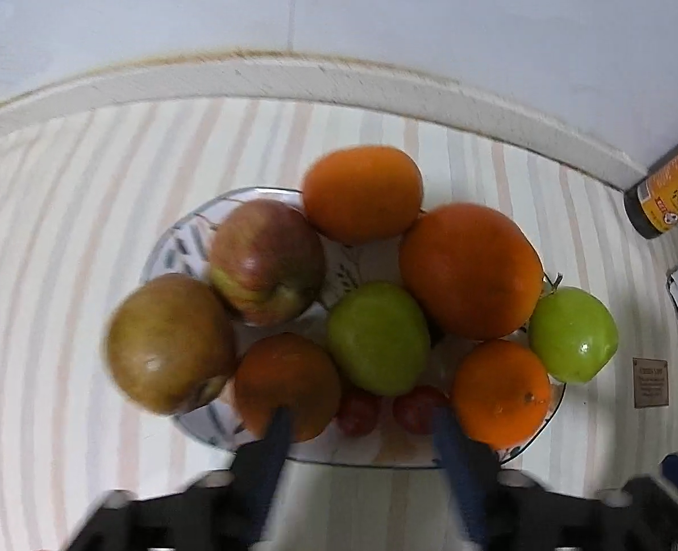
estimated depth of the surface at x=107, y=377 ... 182 mm
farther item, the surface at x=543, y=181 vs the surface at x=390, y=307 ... the surface at x=543, y=181
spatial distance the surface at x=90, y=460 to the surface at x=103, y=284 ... 120 mm
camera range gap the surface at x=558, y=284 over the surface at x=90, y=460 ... 83 mm
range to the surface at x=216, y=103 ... 271 mm
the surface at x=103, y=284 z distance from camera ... 204 mm
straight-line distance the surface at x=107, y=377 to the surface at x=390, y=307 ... 183 mm
